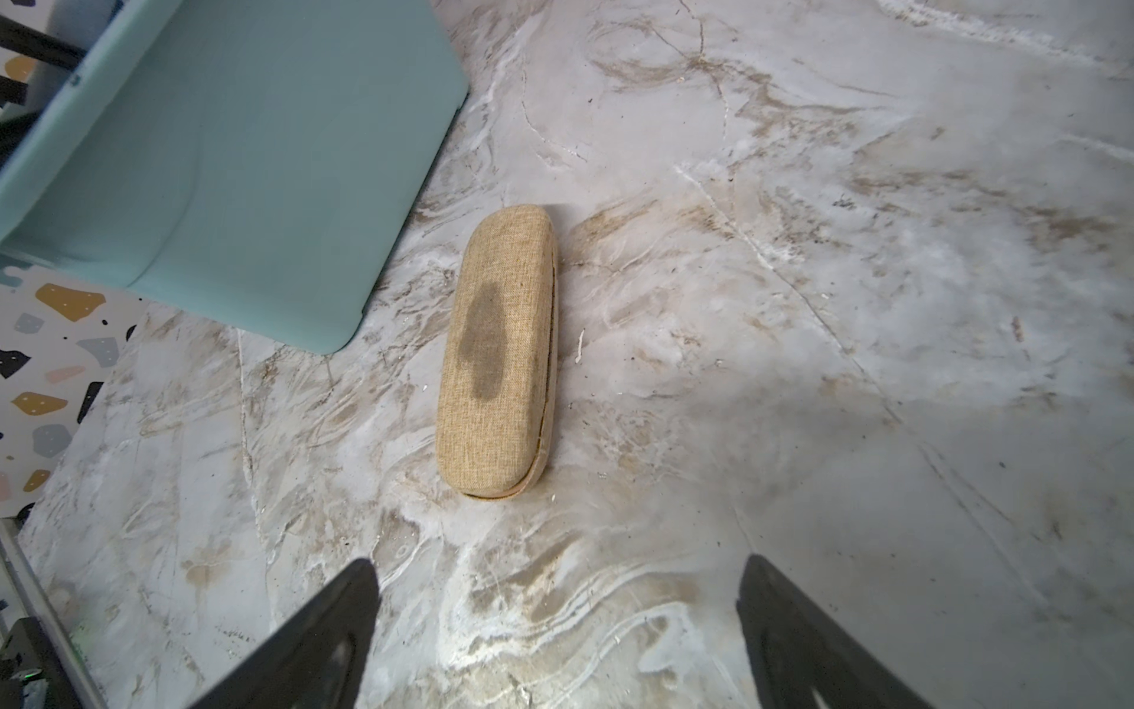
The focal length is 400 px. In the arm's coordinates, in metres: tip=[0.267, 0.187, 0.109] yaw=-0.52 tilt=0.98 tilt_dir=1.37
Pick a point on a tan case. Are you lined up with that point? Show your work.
Tan case: pixel (498, 373)
Spot straight below the gripper: (652, 569)
Gap right in the picture ≈ -0.062 m
Gap up in the picture ≈ 0.083 m
Picture right, in the arm's axes = (cos(yaw), sin(yaw)) = (cos(-0.52), sin(-0.52)) = (0.868, -0.497)
Picture up, in the arm's axes = (-sin(yaw), cos(yaw)) = (0.497, 0.868)
Move = gap right · picture right + gap up · picture up = -0.062 · (0.868, -0.497) + 0.083 · (0.497, 0.868) = (-0.013, 0.103) m
Goal = tip + move = (0.267, 0.187) + (-0.013, 0.103) = (0.254, 0.290) m
Length of the move = √((-0.013)² + 0.103²) = 0.104 m
Lined up (within 0.02 m)? 0.104 ≥ 0.02, so no
